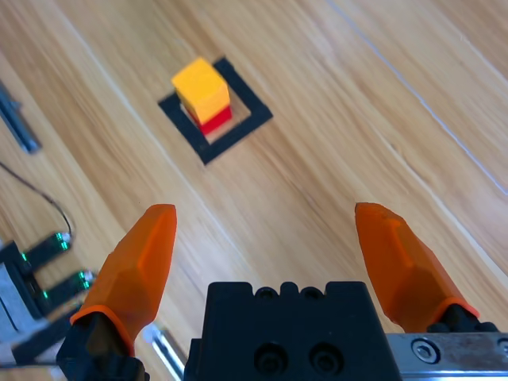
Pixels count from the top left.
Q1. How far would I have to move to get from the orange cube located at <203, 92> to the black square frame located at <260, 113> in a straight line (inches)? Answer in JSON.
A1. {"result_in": 3.8}

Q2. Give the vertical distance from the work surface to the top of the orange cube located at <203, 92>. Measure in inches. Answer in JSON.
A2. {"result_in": 3.1}

